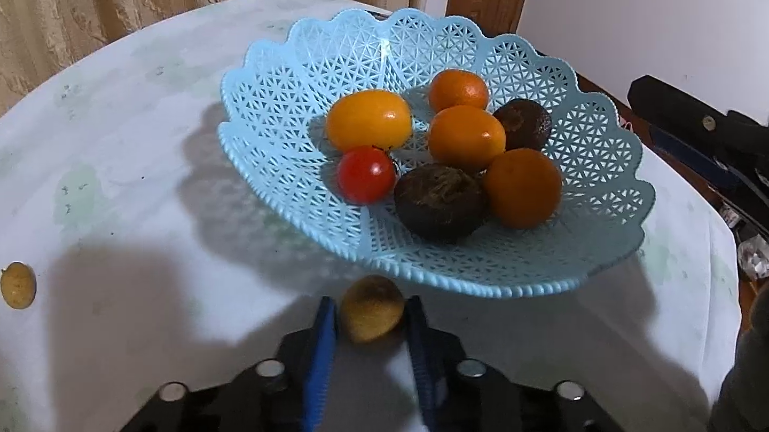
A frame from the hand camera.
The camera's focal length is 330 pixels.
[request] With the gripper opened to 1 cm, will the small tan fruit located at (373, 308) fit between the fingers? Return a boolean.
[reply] False
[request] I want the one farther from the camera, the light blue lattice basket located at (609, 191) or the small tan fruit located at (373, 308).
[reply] The light blue lattice basket.
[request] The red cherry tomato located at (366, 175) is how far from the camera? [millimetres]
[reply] Approx. 148 mm.
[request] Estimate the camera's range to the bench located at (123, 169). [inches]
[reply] Approx. 6.7 in.
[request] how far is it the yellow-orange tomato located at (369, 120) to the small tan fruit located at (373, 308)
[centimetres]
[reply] Approx. 9.2 cm.
